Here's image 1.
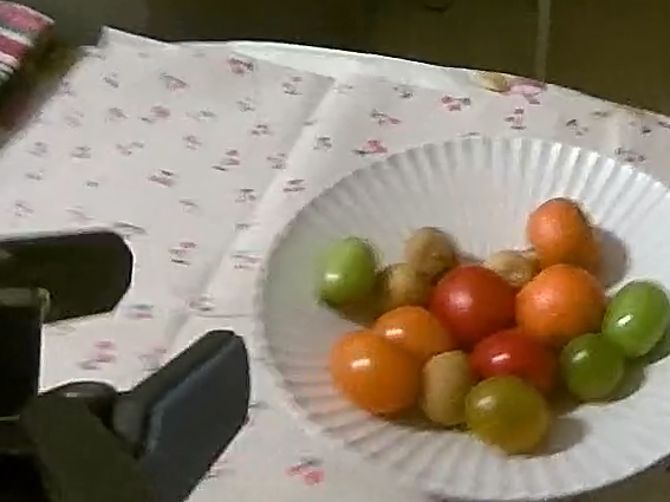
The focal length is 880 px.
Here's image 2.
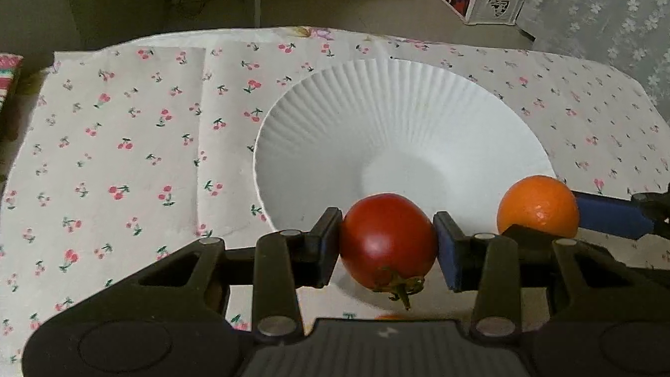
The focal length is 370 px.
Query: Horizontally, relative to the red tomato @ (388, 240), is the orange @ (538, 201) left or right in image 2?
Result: right
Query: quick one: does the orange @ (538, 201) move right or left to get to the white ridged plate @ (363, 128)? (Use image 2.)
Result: left
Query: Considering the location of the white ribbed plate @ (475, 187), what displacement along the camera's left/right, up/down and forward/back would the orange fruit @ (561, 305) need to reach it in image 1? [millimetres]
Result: left by 35 / up by 45 / forward by 80
